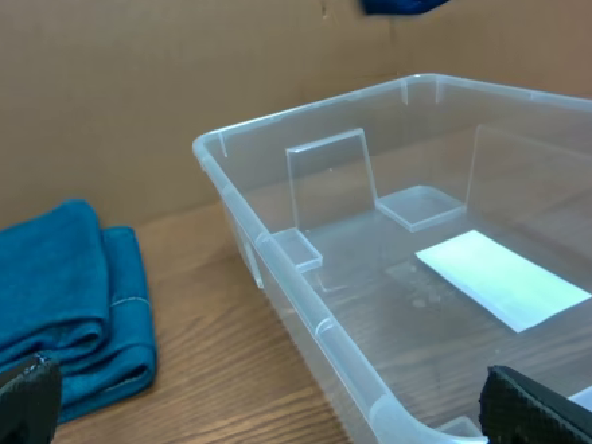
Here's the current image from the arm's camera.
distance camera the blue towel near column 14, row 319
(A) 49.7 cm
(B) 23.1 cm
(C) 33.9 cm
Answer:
(C)
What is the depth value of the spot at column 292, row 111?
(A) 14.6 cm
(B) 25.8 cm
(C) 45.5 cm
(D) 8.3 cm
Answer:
(C)
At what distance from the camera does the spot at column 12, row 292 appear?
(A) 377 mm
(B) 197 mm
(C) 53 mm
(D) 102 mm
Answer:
(A)
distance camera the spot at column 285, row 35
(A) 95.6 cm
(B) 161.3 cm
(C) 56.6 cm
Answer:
(C)
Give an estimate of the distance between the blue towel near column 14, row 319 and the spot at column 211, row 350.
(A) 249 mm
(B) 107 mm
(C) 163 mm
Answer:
(C)
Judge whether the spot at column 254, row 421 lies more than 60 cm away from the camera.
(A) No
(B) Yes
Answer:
(A)
